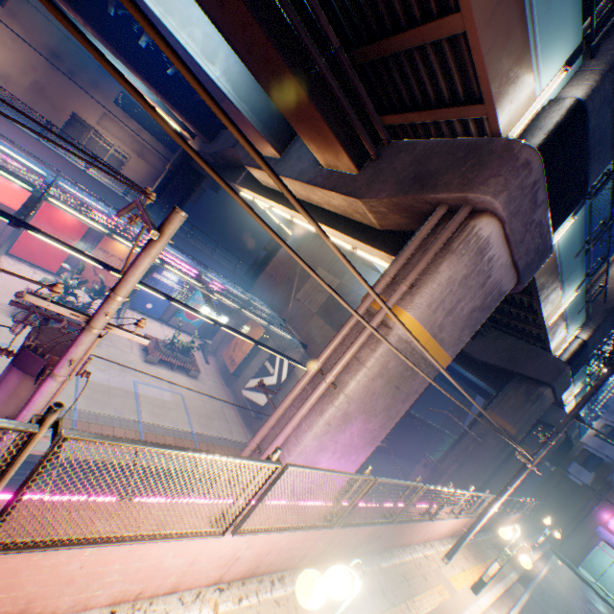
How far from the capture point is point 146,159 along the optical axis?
38.0m

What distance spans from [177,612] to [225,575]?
75 cm

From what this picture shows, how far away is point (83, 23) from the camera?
16.8 m

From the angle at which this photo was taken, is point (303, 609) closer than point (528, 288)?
Yes

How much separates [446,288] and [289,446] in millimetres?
5151

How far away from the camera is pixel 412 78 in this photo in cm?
715

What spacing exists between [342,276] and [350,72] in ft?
50.8

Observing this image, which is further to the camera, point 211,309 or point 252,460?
point 211,309

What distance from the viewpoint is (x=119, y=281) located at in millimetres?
3977

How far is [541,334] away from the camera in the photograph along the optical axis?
14.6 metres

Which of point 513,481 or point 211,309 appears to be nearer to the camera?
point 513,481

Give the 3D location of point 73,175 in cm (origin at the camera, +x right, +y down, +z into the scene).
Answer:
(-1465, -827, 1925)

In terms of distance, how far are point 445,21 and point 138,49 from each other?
65.1ft

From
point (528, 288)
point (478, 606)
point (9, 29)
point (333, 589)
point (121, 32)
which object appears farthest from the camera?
point (9, 29)

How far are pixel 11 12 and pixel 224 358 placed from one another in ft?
121

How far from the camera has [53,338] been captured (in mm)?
4730

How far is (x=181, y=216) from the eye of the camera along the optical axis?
12.9ft

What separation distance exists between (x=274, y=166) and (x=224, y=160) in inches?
361

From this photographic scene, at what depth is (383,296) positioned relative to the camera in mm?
7336

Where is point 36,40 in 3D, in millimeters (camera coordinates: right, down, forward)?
(-25813, -25447, 29344)

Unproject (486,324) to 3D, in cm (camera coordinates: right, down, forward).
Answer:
(1039, 103, 1773)

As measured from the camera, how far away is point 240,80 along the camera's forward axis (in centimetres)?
1132

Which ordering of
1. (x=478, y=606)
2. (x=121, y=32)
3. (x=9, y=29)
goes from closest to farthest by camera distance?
(x=478, y=606) → (x=121, y=32) → (x=9, y=29)
